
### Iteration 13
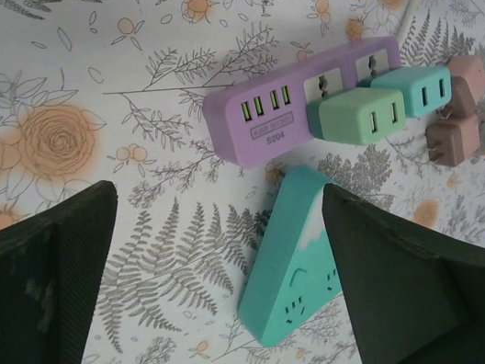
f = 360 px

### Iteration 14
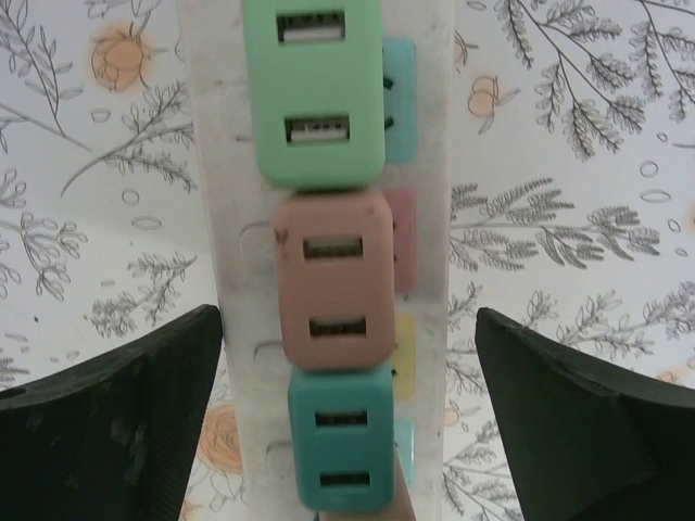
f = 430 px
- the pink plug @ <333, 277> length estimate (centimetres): 4
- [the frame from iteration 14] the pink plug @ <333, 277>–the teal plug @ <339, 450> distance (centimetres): 5
